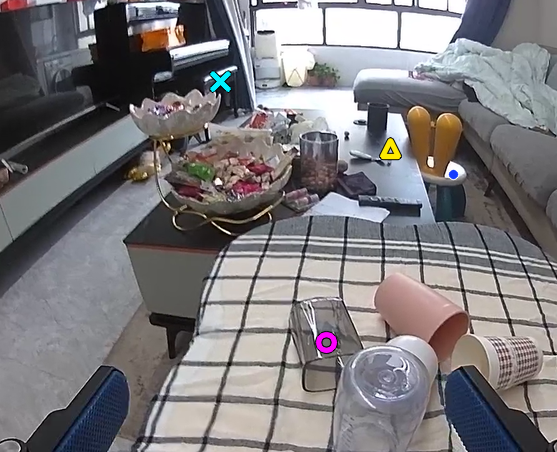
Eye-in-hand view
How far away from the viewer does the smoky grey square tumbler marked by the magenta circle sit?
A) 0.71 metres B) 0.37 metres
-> B
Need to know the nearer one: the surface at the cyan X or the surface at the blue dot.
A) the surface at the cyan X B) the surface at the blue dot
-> B
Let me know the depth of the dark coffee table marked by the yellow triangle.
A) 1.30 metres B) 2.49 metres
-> A
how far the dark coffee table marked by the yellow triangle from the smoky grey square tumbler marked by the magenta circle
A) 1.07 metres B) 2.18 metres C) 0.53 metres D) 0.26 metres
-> A
